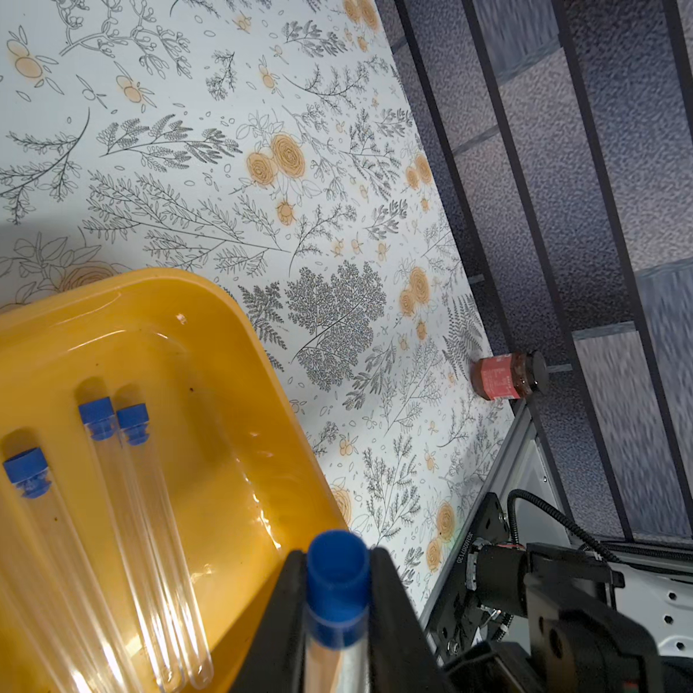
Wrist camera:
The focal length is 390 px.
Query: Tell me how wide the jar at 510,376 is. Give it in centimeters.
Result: 5.5cm
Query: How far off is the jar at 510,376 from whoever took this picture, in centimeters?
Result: 50.3cm
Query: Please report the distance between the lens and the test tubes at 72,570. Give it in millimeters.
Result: 198mm
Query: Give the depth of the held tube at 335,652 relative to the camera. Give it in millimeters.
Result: 82mm
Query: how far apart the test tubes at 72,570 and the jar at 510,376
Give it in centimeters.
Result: 47.9cm
